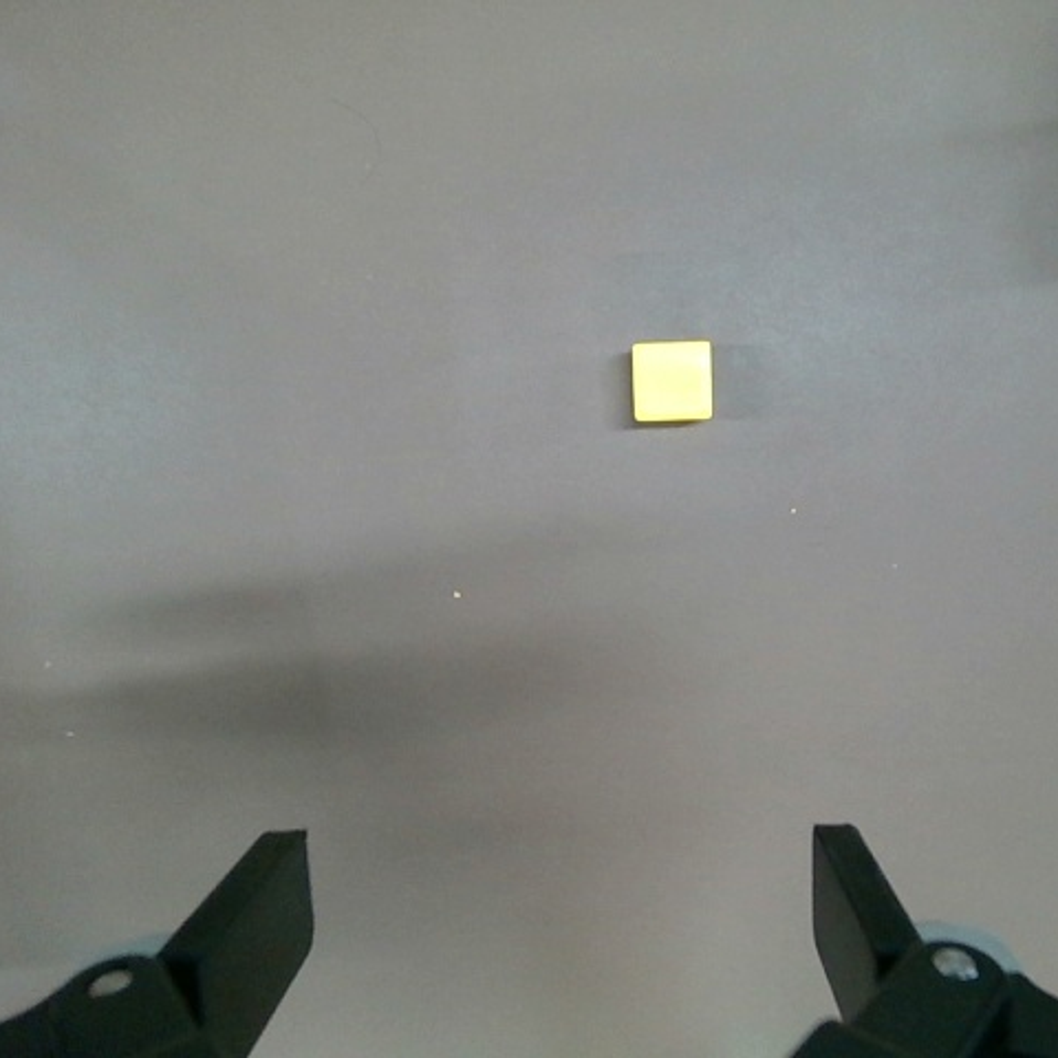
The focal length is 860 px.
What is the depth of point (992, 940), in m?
0.637
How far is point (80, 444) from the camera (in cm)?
60.5
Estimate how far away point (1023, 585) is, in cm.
60.1
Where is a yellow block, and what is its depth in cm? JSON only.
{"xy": [668, 369], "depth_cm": 54.5}
